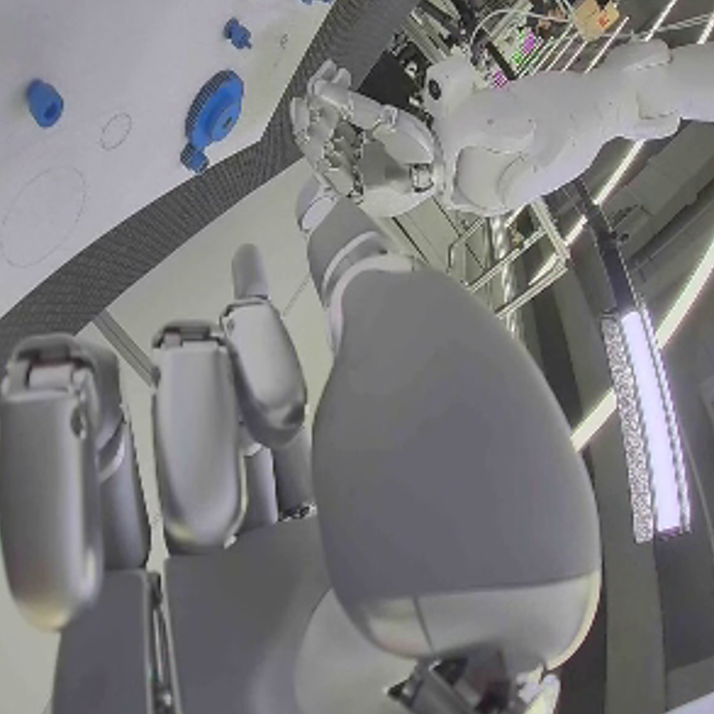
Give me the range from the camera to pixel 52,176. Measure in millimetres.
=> around 124 mm
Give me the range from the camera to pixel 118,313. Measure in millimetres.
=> around 939 mm
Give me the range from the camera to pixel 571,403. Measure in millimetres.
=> around 1896 mm
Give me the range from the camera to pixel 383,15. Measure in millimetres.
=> around 433 mm
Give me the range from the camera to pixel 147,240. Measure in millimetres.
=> around 301 mm
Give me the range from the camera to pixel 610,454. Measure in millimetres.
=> around 1548 mm
